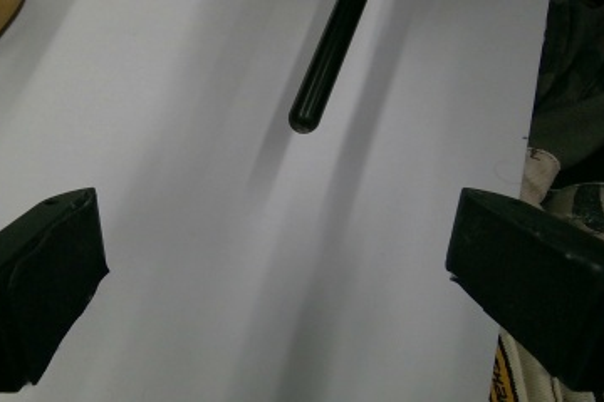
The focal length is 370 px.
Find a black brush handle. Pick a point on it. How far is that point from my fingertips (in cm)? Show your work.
Where the fingertips would meet: pixel (282, 207), depth ≈ 11.2 cm
Black brush handle: pixel (328, 61), depth ≈ 13.7 cm
Forward = object depth − fingertip depth = 13.7 − 11.2 = 2.5 cm
Right of the fingertips ≈ 2.0 cm
Down from the fingertips ≈ -5.5 cm
Total distance = √(forward² + right² + down²) = √(2.5² + 2.0² + (-5.5)²) = 6.4 cm
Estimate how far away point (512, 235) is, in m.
0.076
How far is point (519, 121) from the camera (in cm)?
17.9
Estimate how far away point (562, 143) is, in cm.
22.5
